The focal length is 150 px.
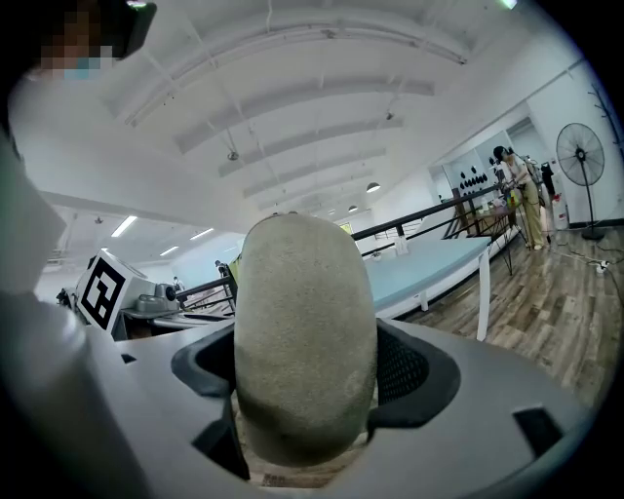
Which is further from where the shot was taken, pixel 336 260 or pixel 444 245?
pixel 444 245

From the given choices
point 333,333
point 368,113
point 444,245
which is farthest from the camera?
point 368,113

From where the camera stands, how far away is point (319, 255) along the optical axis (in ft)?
0.290

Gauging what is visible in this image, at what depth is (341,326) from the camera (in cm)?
7.8

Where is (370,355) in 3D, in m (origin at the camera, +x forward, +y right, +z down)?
(0.080, 0.039, 0.072)

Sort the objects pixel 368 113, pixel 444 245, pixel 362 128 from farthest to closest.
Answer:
pixel 362 128 > pixel 368 113 > pixel 444 245

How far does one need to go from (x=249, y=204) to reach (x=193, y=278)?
145.54 inches

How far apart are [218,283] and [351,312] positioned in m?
1.735

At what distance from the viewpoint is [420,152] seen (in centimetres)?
334.1

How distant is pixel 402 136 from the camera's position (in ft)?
11.799

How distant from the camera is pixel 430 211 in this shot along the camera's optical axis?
4.631ft

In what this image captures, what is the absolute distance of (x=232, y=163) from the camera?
3.074 m

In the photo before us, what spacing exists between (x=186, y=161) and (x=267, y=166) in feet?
6.808

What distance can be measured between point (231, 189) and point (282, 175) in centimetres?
164.7

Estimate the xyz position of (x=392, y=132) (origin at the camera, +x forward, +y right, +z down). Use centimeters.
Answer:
(346.5, 246.2, -347.4)

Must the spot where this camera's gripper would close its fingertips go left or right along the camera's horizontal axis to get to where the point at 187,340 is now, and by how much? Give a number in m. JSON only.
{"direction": "left", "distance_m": 0.057}

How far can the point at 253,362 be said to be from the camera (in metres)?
0.070

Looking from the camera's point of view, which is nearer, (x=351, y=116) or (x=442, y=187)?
(x=351, y=116)

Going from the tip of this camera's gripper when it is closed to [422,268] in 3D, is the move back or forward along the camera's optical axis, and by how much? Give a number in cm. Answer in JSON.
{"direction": "forward", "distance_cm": 51.3}

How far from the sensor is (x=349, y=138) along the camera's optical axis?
357.0 centimetres

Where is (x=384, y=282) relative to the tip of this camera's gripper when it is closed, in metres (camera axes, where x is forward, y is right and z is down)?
(0.544, 0.357, 0.119)

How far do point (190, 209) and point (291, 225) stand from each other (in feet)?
11.162

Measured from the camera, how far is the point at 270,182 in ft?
14.846

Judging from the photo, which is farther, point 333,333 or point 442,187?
point 442,187

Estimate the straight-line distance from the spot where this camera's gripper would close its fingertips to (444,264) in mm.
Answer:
757

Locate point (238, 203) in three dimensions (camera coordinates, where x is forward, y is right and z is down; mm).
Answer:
(4409, -2379, -1403)

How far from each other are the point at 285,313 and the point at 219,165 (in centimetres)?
406.6
